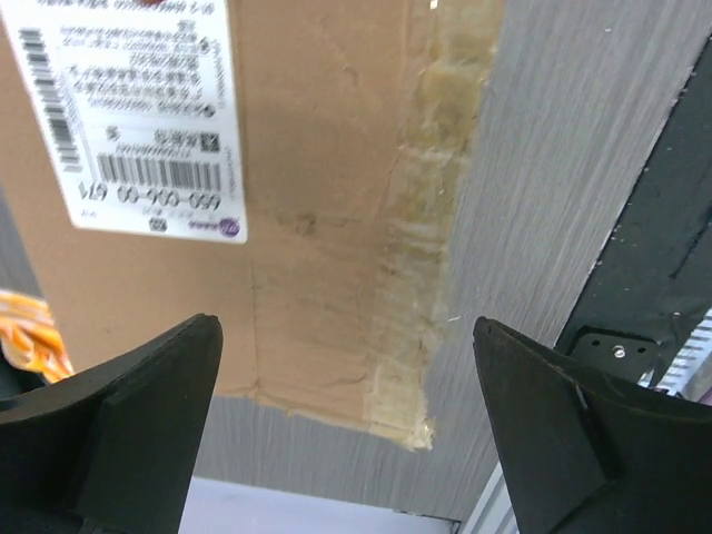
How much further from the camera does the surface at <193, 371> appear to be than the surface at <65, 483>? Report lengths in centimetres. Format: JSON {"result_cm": 5.4}
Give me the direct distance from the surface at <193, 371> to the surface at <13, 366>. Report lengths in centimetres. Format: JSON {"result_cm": 45.1}
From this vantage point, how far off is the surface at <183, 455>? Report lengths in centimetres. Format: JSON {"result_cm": 11.4}
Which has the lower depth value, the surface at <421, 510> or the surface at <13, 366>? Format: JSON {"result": "surface at <13, 366>"}
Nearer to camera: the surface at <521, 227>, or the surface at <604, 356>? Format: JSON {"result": "surface at <521, 227>"}
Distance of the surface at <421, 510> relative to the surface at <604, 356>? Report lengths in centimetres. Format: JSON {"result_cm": 31.8}
